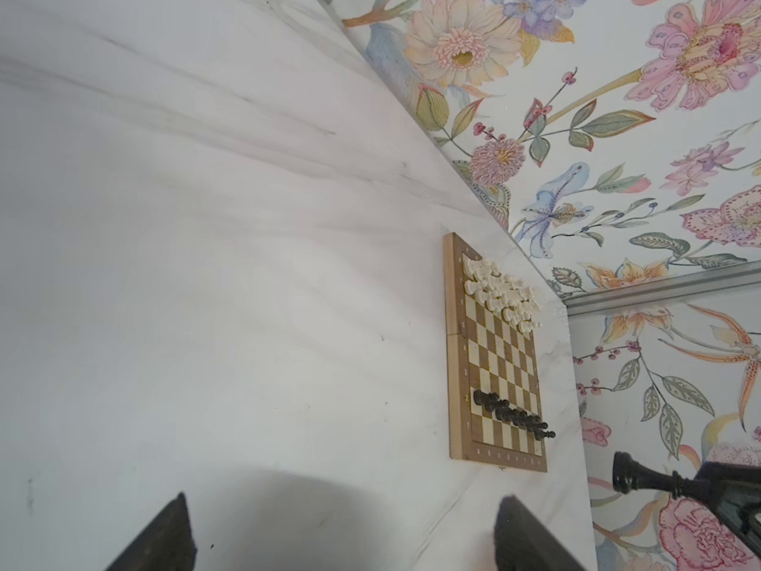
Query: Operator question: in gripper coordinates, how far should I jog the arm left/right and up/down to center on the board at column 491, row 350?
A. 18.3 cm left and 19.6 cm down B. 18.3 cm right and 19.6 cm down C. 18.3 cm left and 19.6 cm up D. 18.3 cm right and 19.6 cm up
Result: B
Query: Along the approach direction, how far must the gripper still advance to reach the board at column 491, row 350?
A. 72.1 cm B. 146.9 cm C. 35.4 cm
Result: C
